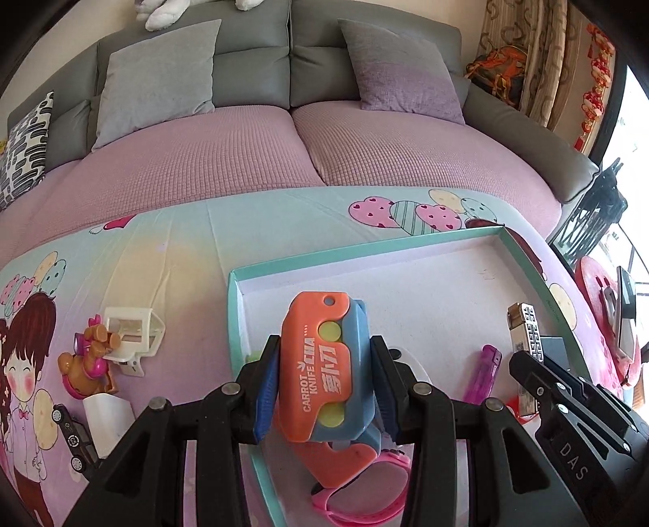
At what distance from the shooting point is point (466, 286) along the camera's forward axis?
0.694ft

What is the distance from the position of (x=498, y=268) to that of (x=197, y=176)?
420 mm

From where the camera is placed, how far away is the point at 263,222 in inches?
9.73

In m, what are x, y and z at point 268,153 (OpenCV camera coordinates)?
(-0.092, -0.213, 0.374)

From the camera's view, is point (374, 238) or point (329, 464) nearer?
point (329, 464)

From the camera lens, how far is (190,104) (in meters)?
0.477

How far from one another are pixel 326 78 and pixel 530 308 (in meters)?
0.826

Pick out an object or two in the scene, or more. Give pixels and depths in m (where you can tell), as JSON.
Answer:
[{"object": "teal-rimmed white tray", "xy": [365, 252], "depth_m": 0.200}, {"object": "white adapter", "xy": [107, 422]}, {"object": "toy dog", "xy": [90, 360]}, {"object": "sofa", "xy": [283, 153], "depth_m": 0.384}, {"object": "black toy car", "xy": [75, 437]}, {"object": "white clip", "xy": [131, 332], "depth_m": 0.141}]

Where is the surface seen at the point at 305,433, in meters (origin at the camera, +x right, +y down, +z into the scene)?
(-0.007, 0.062, 0.087)

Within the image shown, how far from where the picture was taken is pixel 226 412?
0.065 m

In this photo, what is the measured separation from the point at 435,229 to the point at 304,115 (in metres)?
0.567

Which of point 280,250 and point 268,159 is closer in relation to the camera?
point 280,250

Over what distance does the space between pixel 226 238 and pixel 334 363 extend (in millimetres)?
181

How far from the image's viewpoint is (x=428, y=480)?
0.132ft

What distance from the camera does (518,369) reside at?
0.380 ft

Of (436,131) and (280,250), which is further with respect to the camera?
(436,131)

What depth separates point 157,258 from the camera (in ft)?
0.683

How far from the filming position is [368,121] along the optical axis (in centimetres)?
49.7
